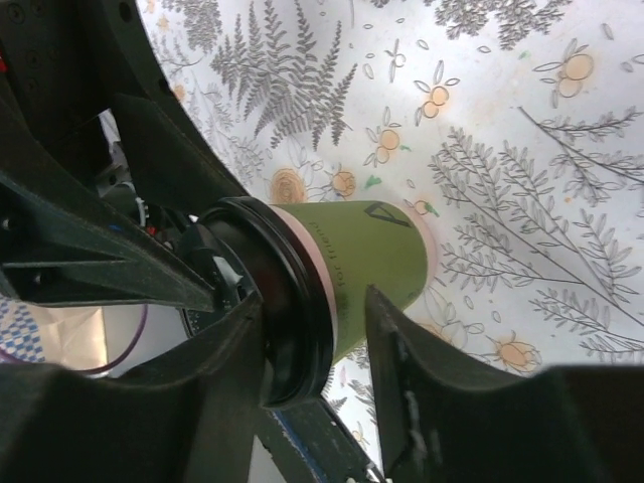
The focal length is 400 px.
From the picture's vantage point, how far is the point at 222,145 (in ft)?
1.122

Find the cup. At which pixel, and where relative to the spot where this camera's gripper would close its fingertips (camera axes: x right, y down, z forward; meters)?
[372, 252], offset (0.023, -0.016, 0.021)

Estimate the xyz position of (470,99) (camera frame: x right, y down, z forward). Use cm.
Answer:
(7.1, -7.1, 18.9)

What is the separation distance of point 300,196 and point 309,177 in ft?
0.056

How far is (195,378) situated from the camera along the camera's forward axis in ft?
0.219

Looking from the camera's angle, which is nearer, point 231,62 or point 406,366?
point 406,366

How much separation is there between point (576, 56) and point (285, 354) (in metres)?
0.163

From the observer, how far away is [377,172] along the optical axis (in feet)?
0.771

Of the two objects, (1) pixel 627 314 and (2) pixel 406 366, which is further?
(1) pixel 627 314

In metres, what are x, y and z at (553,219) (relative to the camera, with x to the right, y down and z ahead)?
(0.103, -0.012, 0.174)

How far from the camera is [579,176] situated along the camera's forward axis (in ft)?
0.539

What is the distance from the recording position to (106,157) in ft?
0.680

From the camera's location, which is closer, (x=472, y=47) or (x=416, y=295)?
(x=472, y=47)

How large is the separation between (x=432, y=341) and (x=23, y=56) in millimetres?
169

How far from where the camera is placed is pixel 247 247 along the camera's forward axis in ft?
0.458

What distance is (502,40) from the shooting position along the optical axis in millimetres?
174

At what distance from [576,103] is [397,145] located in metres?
0.087

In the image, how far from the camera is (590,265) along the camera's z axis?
0.551 feet
